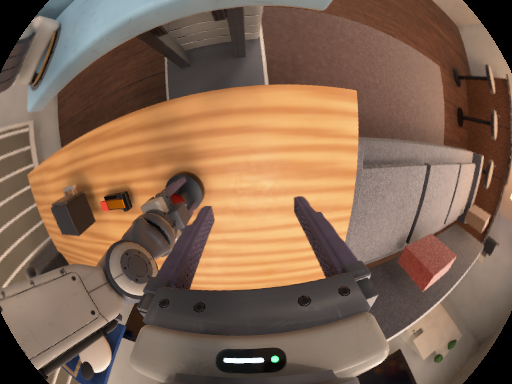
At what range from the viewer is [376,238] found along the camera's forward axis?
0.81 metres

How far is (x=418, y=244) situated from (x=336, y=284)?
126.7cm

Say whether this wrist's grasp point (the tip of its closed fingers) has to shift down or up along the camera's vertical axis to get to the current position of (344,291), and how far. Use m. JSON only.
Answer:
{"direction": "down", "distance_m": 0.018}

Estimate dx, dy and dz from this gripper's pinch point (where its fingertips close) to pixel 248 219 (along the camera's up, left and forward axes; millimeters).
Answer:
(-55, 17, 275)

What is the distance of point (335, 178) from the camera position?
0.41 metres

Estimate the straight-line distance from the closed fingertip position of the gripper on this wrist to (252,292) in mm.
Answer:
114

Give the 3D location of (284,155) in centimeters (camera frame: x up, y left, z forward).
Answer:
(8.5, -6.6, 38.5)

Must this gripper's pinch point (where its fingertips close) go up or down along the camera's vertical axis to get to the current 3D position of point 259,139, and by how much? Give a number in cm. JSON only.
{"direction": "up", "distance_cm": 13.4}

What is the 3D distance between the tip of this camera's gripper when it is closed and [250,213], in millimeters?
272

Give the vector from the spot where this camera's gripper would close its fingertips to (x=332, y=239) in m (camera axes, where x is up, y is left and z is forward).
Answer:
(-0.012, -0.049, -0.075)

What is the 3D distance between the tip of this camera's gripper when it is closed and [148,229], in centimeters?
13.3

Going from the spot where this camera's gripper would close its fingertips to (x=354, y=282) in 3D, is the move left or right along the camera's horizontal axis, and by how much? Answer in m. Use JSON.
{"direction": "right", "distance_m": 0.040}

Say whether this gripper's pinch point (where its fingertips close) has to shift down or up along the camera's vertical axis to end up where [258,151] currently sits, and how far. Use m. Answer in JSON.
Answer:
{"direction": "up", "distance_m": 0.109}

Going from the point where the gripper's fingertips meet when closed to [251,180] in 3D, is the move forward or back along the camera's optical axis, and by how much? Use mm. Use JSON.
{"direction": "forward", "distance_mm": 236}

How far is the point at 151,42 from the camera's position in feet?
1.15

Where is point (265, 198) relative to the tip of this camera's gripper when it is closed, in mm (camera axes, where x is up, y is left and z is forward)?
(1, -26, 256)

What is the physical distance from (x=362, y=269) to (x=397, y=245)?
4.250ft

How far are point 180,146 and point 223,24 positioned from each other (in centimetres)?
62.2

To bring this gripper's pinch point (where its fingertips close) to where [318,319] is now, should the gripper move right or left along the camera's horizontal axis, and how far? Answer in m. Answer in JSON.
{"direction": "right", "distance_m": 0.022}

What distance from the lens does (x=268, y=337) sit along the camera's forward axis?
0.121ft
